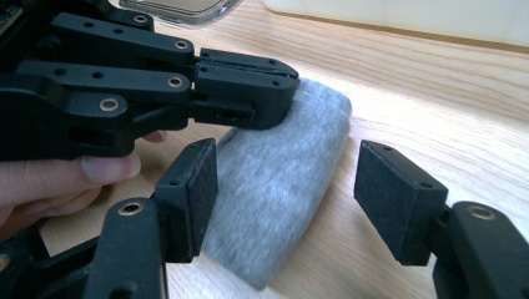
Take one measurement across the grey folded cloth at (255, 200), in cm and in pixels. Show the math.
Physical span ≈ 7.6 cm
Opposite edges: (223, 265), (315, 82)
Span in the image = √((315 - 223)² + (265 - 82)²) = 205 px
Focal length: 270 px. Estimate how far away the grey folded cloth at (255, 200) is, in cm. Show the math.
Distance = focal length · physical span / span in the image = 270 · 7.6 / 205 = 10.0 cm
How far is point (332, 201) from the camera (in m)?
0.118
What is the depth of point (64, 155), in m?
0.085
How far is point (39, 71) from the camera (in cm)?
7.9
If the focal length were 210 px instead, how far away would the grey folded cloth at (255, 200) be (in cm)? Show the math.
Distance = focal length · physical span / span in the image = 210 · 7.6 / 205 = 7.8 cm
